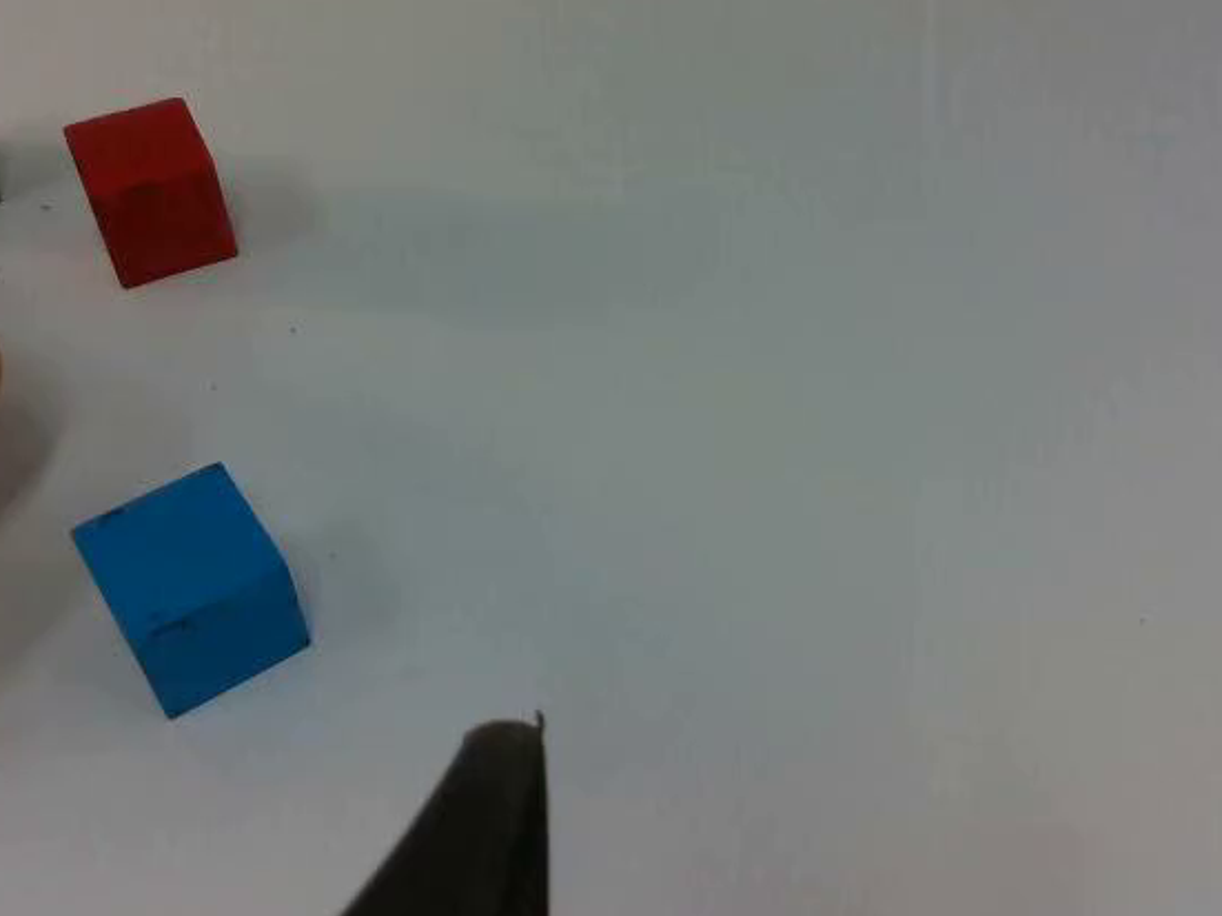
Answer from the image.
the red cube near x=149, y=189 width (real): 4.9cm
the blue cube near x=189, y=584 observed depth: 40.2cm
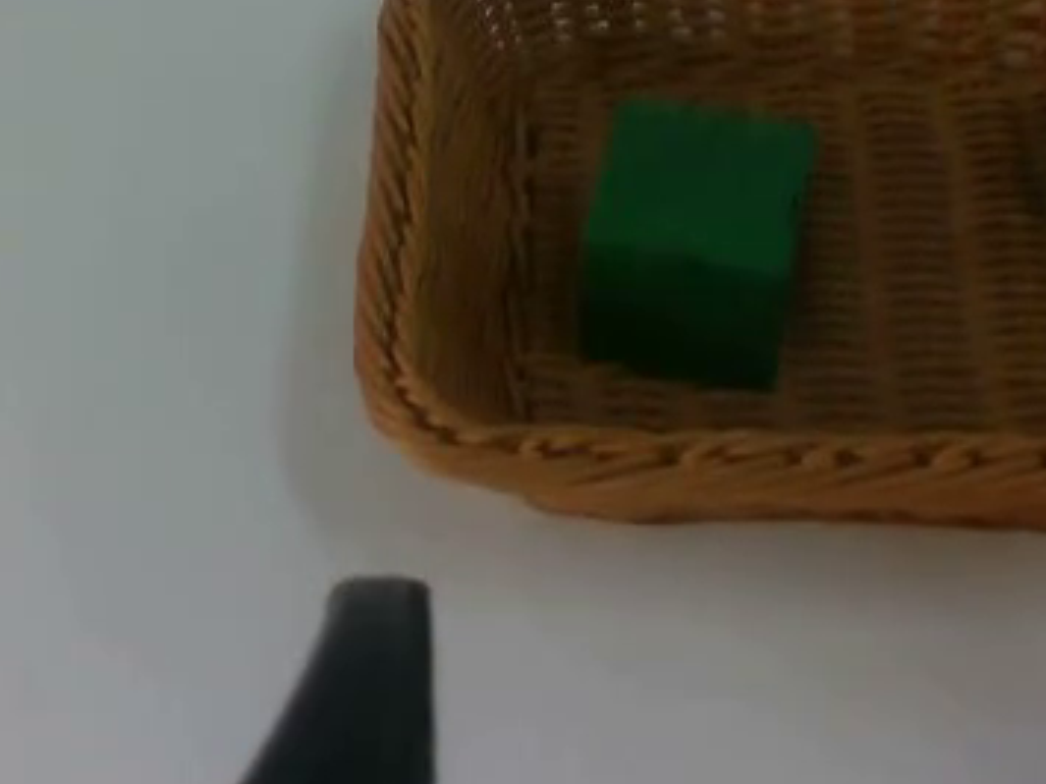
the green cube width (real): 5.0cm
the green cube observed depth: 42.0cm
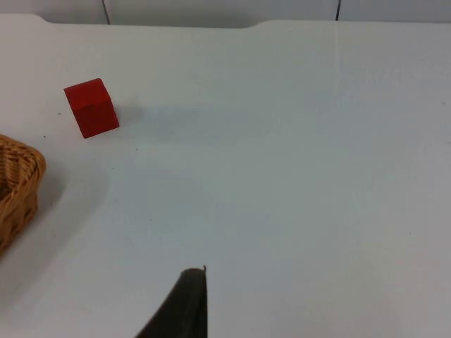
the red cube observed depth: 53.2cm
